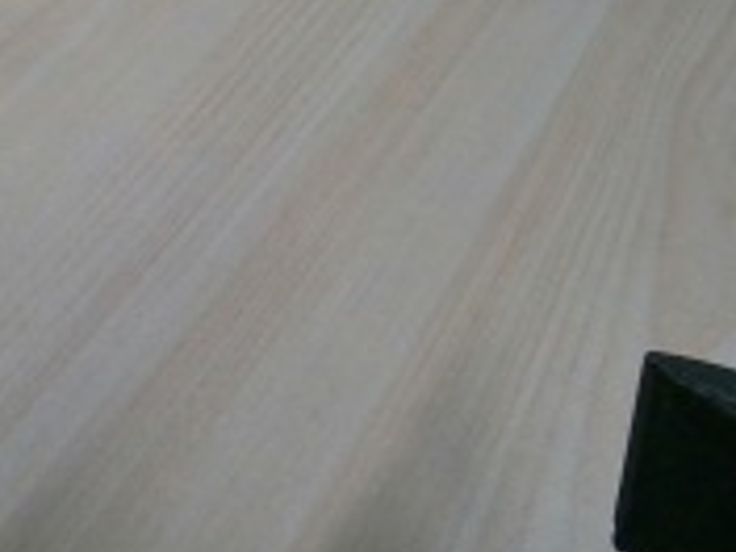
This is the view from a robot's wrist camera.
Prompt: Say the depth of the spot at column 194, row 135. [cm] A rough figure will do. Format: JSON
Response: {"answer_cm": 16}

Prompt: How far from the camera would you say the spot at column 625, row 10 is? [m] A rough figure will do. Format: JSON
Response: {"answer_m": 0.20}

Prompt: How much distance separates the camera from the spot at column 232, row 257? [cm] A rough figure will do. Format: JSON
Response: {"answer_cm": 15}

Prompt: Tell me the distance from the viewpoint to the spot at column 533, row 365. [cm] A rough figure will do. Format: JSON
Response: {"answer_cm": 15}

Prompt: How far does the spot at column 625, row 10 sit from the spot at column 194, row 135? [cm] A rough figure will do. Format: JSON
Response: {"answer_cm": 10}

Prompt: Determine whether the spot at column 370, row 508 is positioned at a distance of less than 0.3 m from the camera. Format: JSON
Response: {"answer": true}

